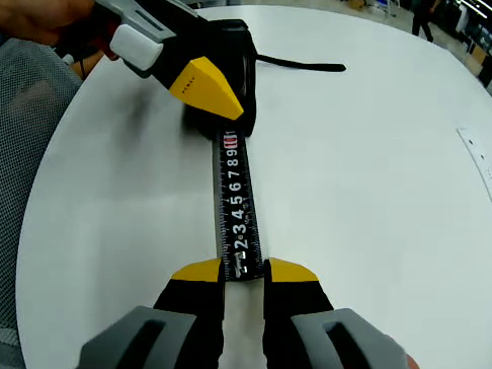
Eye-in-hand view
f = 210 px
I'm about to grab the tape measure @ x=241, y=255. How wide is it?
2.2 centimeters
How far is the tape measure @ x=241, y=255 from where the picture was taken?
11.0 centimeters
